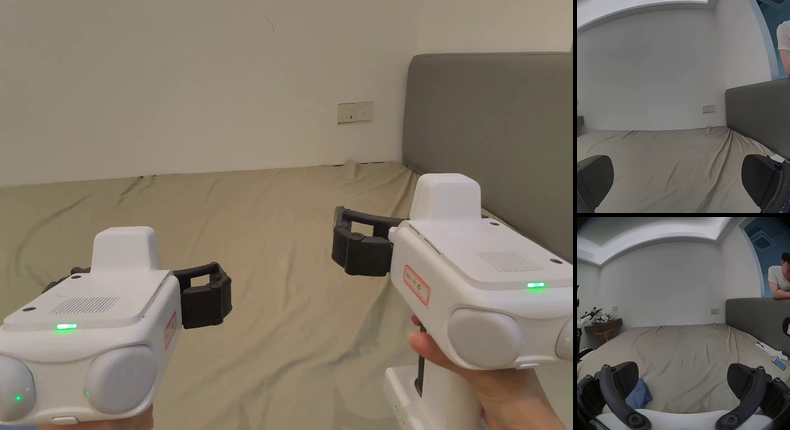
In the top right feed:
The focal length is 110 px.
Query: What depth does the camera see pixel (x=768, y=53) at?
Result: Approximately 66.9 centimeters
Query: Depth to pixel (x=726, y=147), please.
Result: Approximately 86.5 centimeters
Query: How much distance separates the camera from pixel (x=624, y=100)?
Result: Approximately 143.9 centimeters
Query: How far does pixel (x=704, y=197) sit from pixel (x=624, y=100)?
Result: Approximately 146.3 centimeters
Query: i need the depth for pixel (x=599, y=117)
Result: Approximately 143.0 centimeters
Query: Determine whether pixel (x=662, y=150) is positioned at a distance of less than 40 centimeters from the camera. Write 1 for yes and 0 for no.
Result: 0
